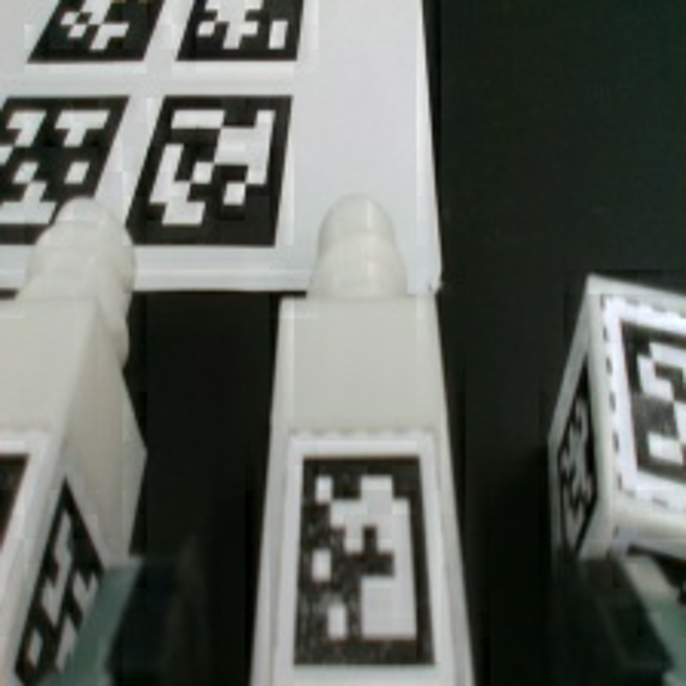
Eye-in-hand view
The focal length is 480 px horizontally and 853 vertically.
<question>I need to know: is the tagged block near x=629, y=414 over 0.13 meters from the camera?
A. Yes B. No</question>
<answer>B. No</answer>
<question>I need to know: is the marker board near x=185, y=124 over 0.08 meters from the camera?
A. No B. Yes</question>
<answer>B. Yes</answer>
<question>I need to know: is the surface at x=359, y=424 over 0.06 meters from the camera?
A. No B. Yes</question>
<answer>B. Yes</answer>
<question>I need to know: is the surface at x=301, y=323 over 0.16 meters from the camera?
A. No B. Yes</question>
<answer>A. No</answer>
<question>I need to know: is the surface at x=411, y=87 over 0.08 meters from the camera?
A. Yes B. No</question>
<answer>A. Yes</answer>
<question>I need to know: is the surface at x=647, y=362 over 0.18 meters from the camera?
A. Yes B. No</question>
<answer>B. No</answer>
